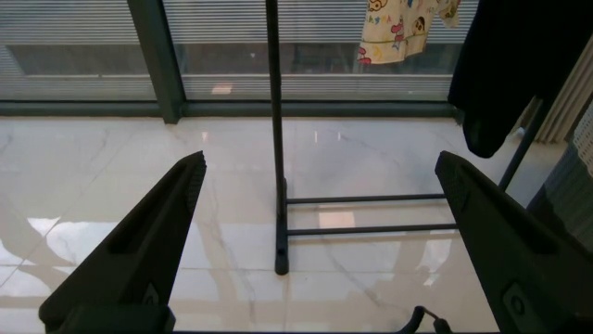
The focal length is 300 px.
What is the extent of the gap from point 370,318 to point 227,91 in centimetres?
133.3

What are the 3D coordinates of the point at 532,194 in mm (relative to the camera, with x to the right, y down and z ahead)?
(885, 92, 1097)

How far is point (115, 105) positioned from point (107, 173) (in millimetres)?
560

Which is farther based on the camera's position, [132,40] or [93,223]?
[132,40]

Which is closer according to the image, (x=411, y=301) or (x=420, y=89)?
(x=411, y=301)

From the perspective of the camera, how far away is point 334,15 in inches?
55.53

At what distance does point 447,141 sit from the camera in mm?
1351

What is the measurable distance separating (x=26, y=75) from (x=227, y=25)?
1199 millimetres

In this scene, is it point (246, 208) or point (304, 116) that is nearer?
point (246, 208)

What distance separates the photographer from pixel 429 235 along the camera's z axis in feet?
3.23

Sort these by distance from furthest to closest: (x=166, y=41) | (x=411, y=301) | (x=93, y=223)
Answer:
(x=166, y=41) → (x=93, y=223) → (x=411, y=301)

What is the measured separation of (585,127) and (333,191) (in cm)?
72.6

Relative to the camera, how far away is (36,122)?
158.5cm

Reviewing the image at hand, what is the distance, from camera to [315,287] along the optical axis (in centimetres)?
85.8

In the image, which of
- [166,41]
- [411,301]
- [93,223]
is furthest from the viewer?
[166,41]

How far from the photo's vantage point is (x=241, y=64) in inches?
62.17

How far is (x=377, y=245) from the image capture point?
959 mm

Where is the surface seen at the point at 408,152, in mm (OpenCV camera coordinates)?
(496, -72, 1289)

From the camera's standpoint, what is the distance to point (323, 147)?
132.6 centimetres

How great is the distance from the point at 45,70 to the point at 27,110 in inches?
9.68

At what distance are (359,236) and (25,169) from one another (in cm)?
143.0

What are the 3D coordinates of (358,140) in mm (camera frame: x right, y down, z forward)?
(296, -130, 1361)

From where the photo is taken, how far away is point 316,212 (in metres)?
1.06
